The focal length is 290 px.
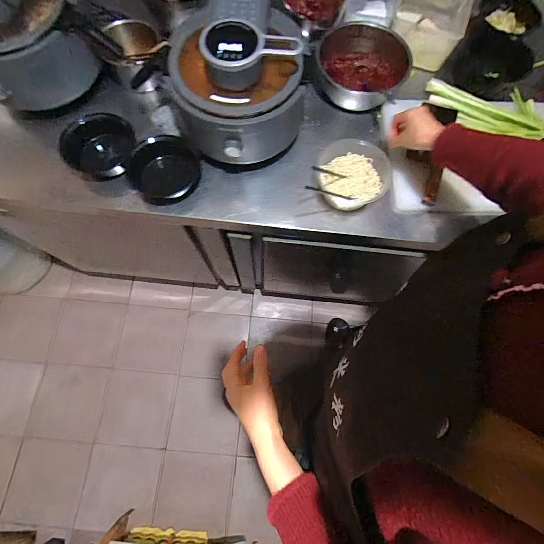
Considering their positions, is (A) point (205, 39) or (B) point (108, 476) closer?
(A) point (205, 39)

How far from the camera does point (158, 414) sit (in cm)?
129.3

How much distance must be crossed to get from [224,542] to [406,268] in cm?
132.5

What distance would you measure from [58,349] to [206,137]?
54.22 inches

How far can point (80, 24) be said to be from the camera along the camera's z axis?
0.648 meters

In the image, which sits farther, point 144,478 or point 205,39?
point 144,478

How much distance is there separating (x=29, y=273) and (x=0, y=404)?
1.956 feet

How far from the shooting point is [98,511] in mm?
1209

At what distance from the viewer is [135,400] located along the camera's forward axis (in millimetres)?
1318

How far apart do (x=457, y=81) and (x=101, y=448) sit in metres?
1.894

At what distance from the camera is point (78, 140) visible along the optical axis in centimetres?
70.4

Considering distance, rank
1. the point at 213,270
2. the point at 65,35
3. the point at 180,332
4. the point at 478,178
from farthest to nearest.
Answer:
the point at 180,332
the point at 213,270
the point at 65,35
the point at 478,178

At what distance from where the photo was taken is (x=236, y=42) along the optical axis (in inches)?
21.23

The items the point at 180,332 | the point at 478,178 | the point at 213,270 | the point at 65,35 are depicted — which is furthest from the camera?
the point at 180,332

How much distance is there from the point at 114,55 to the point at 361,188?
678 mm

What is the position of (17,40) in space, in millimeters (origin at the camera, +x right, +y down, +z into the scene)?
(-548, -499, 628)

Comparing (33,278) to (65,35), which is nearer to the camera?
(65,35)

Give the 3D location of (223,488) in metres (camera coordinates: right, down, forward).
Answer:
(-0.208, 0.921, 1.241)

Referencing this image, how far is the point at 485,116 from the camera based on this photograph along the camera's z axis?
77.0 cm

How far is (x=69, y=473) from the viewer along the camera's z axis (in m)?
1.230

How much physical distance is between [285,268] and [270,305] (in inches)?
11.80

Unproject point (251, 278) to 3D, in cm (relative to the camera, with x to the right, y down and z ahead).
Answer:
(-8.9, 2.9, 127.3)

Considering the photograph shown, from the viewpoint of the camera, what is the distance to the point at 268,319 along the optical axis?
58.04 inches
